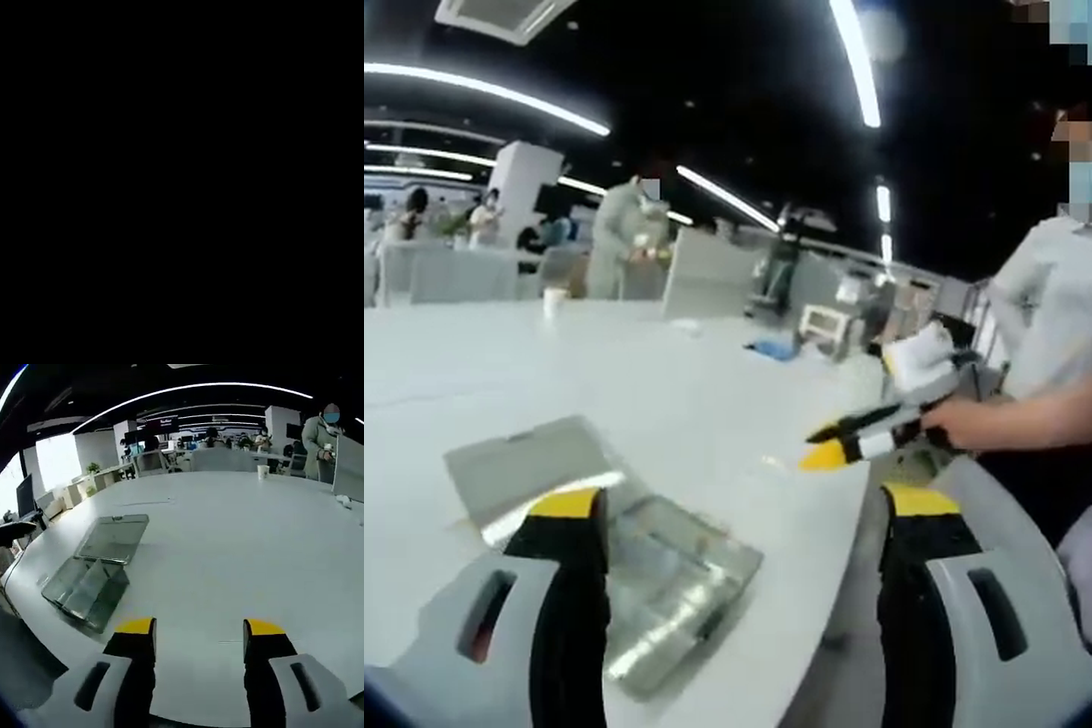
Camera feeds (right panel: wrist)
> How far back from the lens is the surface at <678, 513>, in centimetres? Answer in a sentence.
The surface at <678, 513> is at a depth of 26.5 centimetres.
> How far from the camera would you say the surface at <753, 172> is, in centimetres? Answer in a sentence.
From the lens, the surface at <753, 172> is about 423.7 centimetres away.
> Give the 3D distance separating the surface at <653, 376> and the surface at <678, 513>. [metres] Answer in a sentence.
From the surface at <653, 376> to the surface at <678, 513> it is 0.442 metres.
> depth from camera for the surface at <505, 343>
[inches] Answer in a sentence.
Relative to the camera, the surface at <505, 343> sits at a depth of 24.2 inches.
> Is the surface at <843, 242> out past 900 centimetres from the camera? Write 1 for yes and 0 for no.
0
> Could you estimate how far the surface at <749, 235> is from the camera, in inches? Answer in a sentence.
Relative to the camera, the surface at <749, 235> sits at a depth of 206.7 inches.
